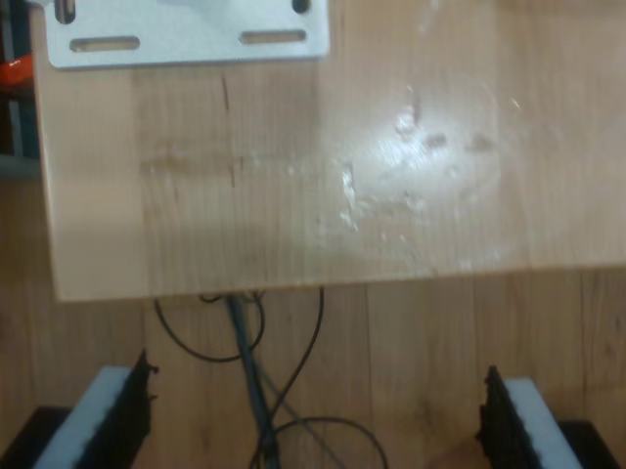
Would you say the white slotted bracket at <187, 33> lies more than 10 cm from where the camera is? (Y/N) Y
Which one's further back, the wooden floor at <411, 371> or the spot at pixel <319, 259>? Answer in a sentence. Comparing the wooden floor at <411, 371> with the spot at pixel <319, 259>, the object at greater depth is the wooden floor at <411, 371>.
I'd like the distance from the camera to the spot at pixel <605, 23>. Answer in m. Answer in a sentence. The z-distance from the camera to the spot at pixel <605, 23> is 0.291 m.
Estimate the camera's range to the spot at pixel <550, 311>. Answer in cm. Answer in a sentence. The camera sees the spot at pixel <550, 311> at a depth of 116.2 cm.
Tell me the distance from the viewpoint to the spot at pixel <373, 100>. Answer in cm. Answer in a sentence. In camera coordinates, the spot at pixel <373, 100> has a depth of 28.7 cm.
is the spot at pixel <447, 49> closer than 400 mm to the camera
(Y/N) Y
